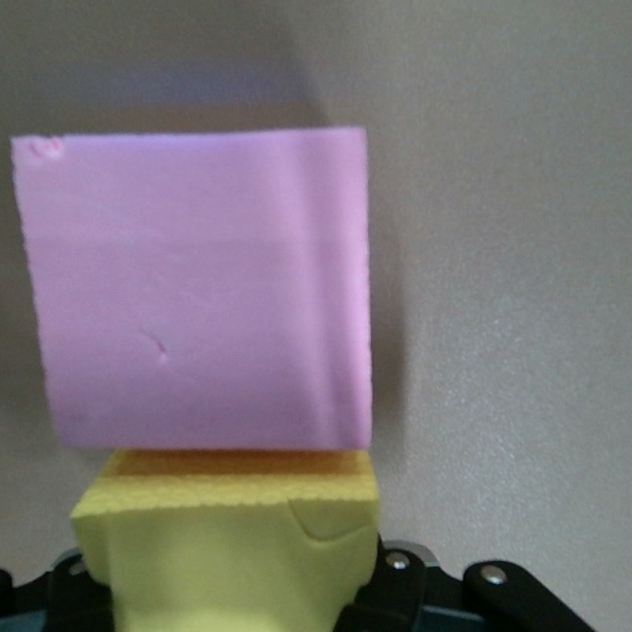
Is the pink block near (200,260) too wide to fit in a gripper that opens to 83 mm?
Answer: no
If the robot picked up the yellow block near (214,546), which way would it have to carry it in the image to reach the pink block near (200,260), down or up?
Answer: up
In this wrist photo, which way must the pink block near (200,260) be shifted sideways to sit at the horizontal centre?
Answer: right
